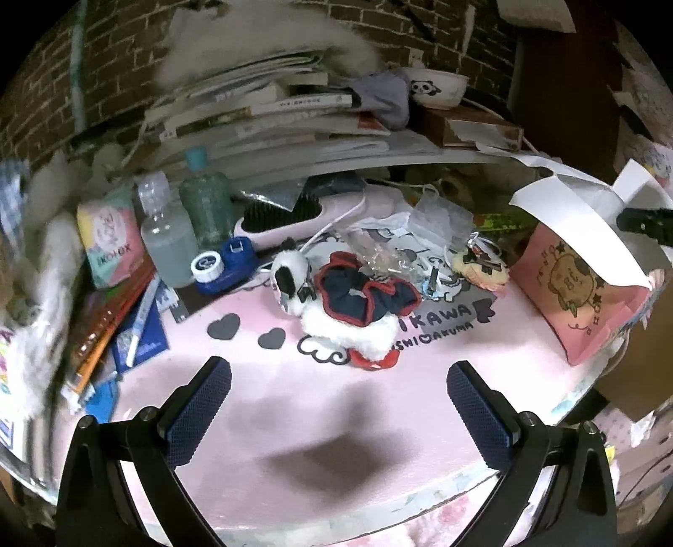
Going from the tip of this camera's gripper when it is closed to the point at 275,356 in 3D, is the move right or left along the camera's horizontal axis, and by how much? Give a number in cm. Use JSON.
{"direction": "left", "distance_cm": 4.5}

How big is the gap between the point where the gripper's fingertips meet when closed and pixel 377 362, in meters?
0.06

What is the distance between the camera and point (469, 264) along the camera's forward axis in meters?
0.24

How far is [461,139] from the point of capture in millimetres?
288

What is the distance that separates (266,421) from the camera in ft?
0.49

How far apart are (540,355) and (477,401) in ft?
0.61

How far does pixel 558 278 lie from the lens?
0.20 metres

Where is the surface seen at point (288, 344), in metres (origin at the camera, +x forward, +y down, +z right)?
(0.191, 0.043, -0.036)

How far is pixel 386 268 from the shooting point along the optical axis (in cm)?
20.3

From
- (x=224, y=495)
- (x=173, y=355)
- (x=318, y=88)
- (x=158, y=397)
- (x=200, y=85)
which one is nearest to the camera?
(x=224, y=495)

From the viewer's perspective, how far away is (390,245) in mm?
284

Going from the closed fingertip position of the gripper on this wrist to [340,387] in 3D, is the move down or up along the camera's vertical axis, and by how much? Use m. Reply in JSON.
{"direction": "down", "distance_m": 0.035}

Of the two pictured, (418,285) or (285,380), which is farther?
(418,285)

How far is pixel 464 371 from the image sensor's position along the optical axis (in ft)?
0.30

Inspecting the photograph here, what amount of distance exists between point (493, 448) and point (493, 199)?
419 mm

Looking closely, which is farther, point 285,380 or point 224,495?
point 285,380

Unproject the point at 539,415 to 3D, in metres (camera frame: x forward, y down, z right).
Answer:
(0.147, 0.108, 0.172)

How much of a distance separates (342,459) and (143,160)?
1.319 ft

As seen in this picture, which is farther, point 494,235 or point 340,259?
point 494,235

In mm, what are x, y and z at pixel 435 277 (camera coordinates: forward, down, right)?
(238, -9, 97)

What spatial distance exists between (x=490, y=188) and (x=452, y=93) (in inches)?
7.34

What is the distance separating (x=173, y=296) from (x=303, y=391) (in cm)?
15.1

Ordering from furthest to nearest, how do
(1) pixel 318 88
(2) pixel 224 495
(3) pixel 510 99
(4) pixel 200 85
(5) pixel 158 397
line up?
(3) pixel 510 99, (1) pixel 318 88, (4) pixel 200 85, (5) pixel 158 397, (2) pixel 224 495

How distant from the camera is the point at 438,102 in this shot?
28.1 centimetres

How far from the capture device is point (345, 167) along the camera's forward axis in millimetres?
271

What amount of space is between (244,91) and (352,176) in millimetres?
176

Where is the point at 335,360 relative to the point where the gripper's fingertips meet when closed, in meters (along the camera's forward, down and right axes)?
(0.054, 0.019, -0.001)
